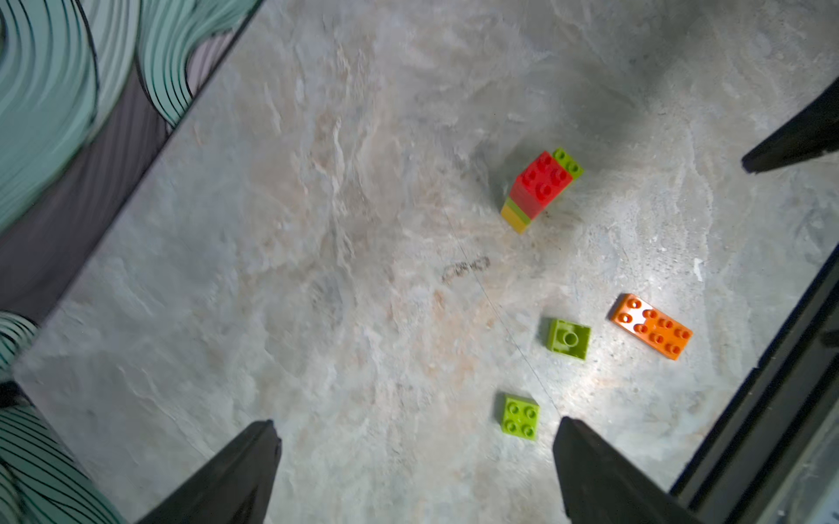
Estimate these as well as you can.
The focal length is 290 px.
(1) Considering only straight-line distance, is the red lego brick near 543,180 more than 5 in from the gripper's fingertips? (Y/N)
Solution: Y
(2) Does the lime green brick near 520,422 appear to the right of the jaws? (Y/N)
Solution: Y
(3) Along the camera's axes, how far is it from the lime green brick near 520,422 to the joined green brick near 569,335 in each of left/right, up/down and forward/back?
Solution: 2.0 in right / 3.2 in up / 0.1 in forward
